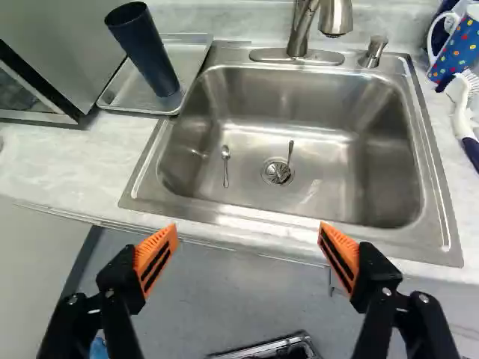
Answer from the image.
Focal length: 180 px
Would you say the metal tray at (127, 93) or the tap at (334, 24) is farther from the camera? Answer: The metal tray
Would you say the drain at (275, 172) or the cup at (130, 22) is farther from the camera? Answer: The drain
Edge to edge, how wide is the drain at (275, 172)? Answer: 11.0cm
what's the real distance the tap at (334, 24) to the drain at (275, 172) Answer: 40.8cm
